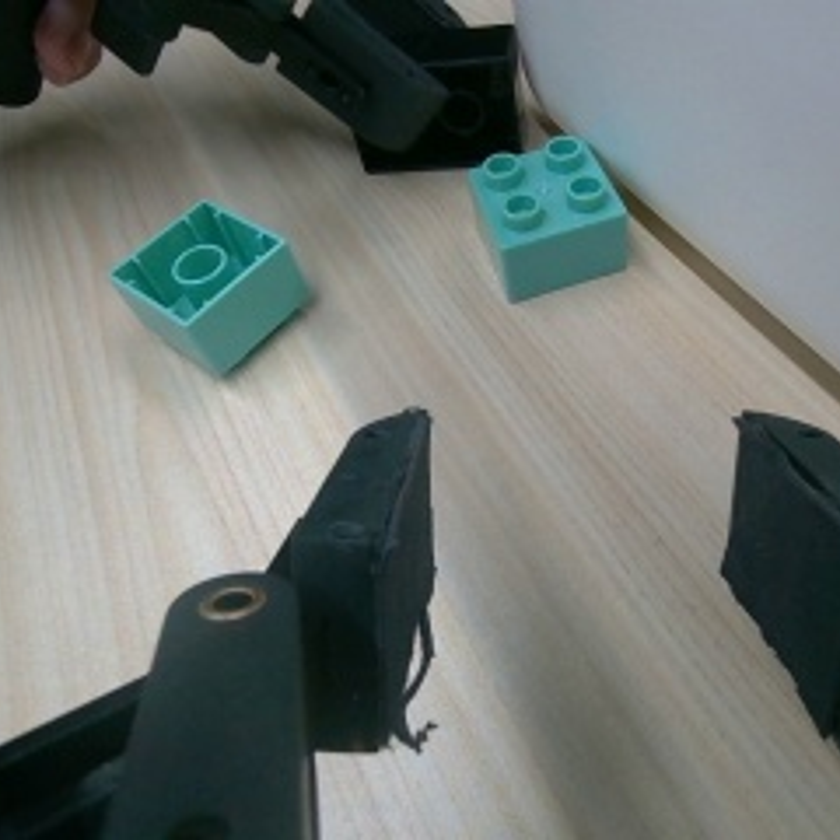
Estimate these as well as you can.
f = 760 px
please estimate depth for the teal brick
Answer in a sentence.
The z-distance from the camera to the teal brick is 180 millimeters.

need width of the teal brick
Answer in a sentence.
To fit around the teal brick, the fingers should spread 33 millimeters.

